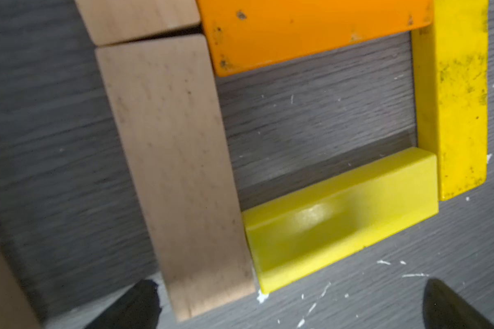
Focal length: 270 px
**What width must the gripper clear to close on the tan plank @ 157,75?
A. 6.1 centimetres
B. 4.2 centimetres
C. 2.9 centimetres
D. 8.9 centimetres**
C

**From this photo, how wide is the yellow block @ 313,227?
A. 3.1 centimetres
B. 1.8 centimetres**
A

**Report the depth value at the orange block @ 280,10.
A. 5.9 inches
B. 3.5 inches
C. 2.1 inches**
B

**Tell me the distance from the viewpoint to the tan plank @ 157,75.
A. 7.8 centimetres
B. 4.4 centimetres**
A

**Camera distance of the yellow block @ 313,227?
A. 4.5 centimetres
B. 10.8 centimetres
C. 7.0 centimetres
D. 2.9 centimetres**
B

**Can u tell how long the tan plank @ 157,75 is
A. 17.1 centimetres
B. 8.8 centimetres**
B

